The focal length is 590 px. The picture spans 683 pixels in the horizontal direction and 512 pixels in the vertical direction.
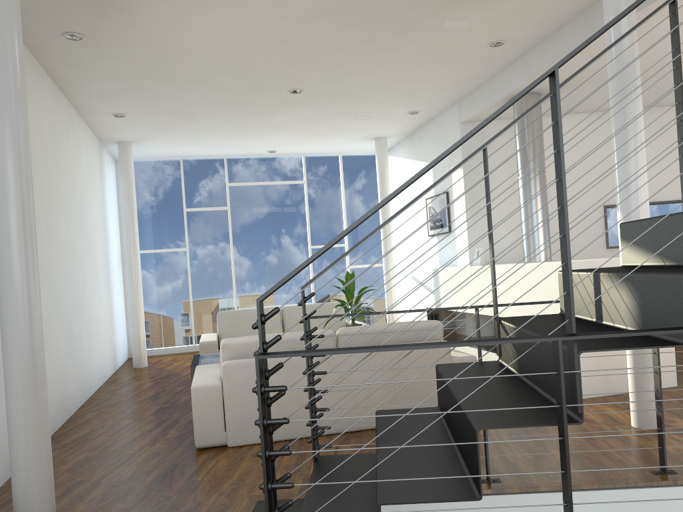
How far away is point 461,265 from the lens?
228 inches

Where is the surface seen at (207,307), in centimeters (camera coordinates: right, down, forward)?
(-169, 45, 746)

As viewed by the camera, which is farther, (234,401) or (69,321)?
(69,321)

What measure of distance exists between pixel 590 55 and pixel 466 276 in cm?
190

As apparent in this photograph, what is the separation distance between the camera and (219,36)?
146 inches

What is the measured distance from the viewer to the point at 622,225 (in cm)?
224

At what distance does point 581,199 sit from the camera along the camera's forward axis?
554 cm

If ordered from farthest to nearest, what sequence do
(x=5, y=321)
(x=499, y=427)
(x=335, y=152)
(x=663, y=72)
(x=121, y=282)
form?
(x=335, y=152), (x=121, y=282), (x=663, y=72), (x=5, y=321), (x=499, y=427)

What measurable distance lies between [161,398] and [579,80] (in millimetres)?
4005

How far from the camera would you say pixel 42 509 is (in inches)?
90.7

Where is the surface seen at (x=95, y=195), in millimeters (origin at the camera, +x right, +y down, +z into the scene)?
(-2365, -734, 5674)

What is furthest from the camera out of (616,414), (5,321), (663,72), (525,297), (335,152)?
(335,152)

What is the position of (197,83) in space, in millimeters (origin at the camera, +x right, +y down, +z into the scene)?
(-1107, -1452, 4554)

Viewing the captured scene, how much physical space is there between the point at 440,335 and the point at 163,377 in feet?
10.4

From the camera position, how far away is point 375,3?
11.1 feet

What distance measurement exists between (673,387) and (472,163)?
2689mm

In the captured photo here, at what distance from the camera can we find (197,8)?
3.30 m

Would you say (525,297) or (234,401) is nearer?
(234,401)

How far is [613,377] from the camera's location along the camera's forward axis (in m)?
3.68

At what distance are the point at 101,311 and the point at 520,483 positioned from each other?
14.6 ft

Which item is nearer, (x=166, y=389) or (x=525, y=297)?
(x=525, y=297)

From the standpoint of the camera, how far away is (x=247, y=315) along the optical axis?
5.83 m

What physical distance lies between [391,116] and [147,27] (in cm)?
298
